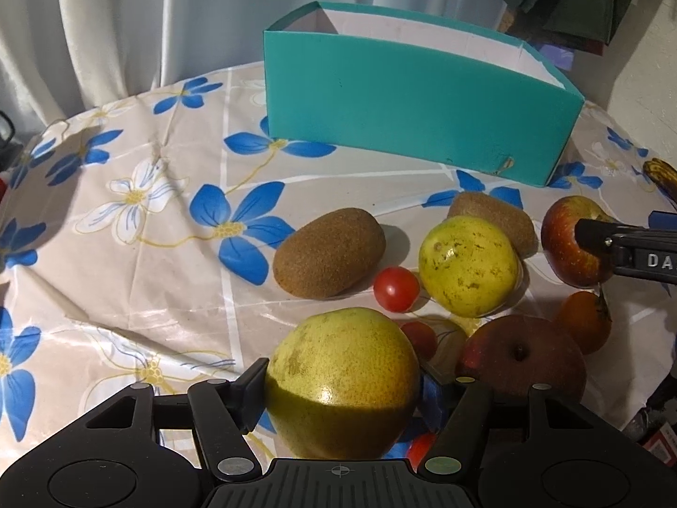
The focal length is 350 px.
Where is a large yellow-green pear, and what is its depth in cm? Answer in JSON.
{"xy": [342, 383], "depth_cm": 10.8}
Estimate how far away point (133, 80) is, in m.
0.38
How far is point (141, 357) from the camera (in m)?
0.18
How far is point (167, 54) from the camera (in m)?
0.37
